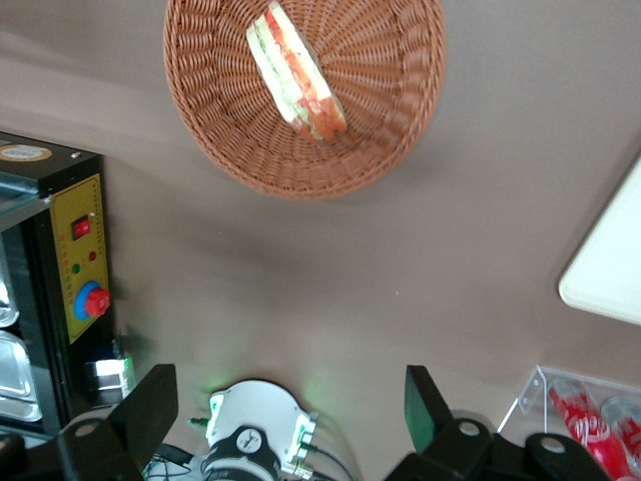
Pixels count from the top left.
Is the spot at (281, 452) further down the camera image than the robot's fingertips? yes
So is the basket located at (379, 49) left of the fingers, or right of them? right
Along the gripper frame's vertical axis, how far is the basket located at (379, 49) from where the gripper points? up 22.2 cm
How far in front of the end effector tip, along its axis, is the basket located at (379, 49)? 30.7 cm
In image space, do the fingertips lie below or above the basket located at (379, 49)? below
